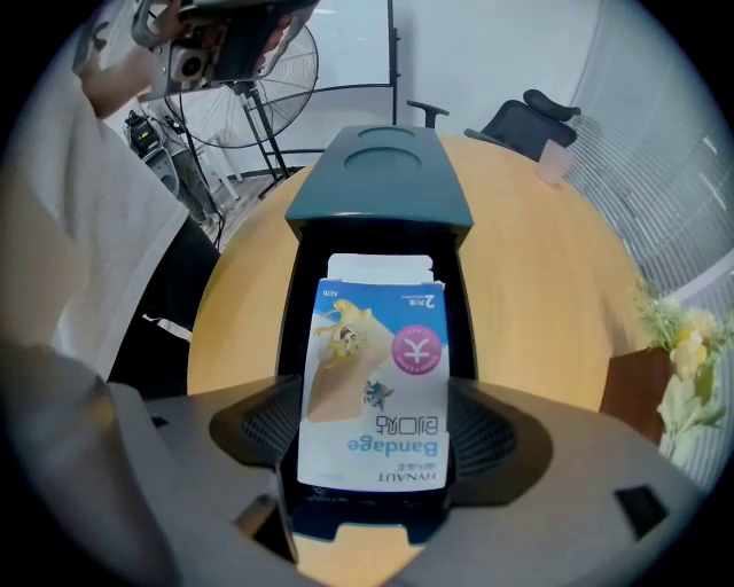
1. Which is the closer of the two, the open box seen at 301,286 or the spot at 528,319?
The open box seen at 301,286
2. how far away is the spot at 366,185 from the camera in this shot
14.0 cm
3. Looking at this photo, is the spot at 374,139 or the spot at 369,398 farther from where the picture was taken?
The spot at 374,139
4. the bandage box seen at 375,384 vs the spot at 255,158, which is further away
The spot at 255,158
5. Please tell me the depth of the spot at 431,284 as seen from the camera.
10.1 cm
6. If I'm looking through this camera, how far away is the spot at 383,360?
8.9 cm
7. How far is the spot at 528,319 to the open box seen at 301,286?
22.7 cm
